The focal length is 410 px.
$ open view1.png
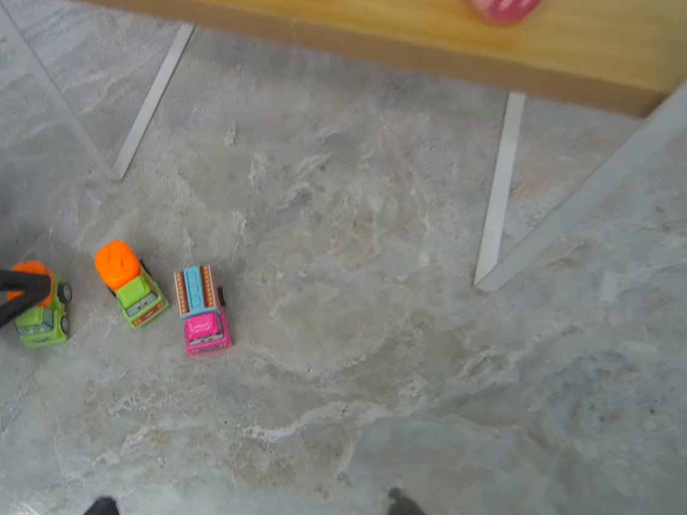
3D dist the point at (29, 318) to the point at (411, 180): 28.5 cm
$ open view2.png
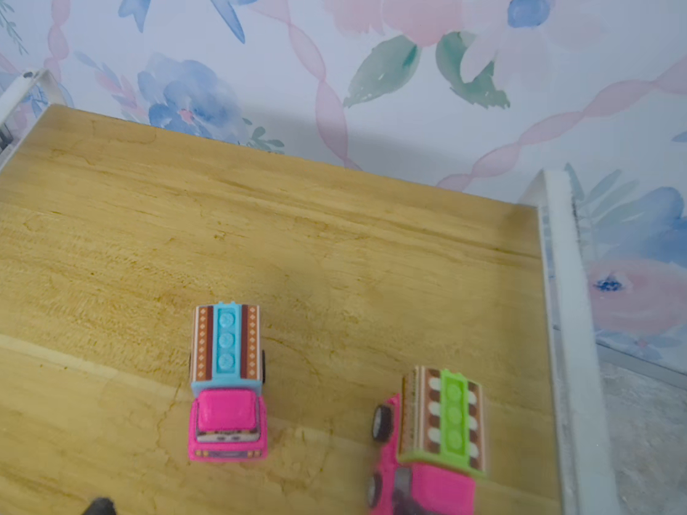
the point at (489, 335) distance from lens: 20.3 cm
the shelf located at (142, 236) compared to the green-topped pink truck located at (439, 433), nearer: The green-topped pink truck
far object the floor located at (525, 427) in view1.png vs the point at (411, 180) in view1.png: The point at (411, 180) in view1.png
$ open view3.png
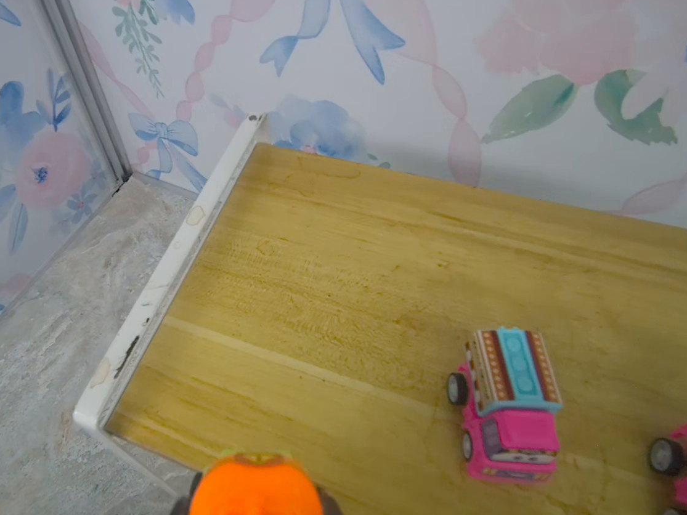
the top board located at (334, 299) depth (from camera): 22.0 cm
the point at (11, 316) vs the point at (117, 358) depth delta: 37.8 cm
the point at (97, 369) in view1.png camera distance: 25.3 cm
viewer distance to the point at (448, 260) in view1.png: 31.5 cm
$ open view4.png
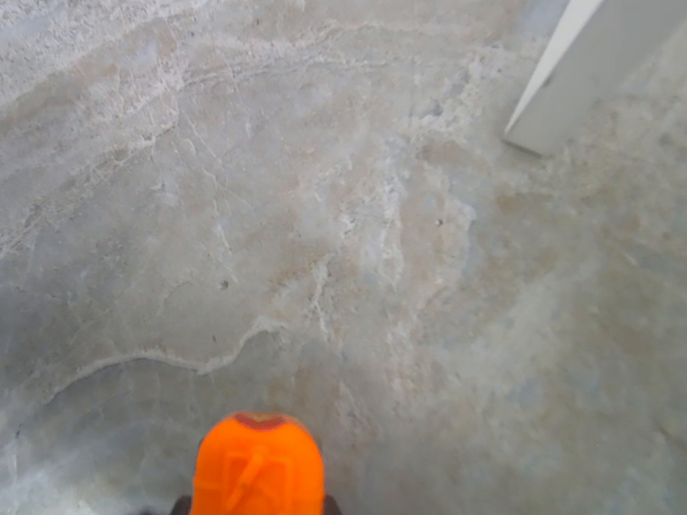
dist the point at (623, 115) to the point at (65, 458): 17.6 cm
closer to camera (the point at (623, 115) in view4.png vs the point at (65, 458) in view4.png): The point at (65, 458) in view4.png
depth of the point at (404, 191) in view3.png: 27.1 cm
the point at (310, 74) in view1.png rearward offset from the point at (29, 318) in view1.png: 13.4 cm
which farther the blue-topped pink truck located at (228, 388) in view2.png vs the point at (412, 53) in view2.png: The point at (412, 53) in view2.png
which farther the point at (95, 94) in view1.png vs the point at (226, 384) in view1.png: The point at (95, 94) in view1.png
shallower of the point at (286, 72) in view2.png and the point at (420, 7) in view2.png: The point at (420, 7) in view2.png
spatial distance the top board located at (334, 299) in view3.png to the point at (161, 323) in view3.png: 9.1 cm
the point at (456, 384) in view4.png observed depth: 11.3 cm
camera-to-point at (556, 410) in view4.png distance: 11.3 cm
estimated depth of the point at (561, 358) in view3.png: 21.5 cm
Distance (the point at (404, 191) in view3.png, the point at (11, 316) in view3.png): 61.0 cm
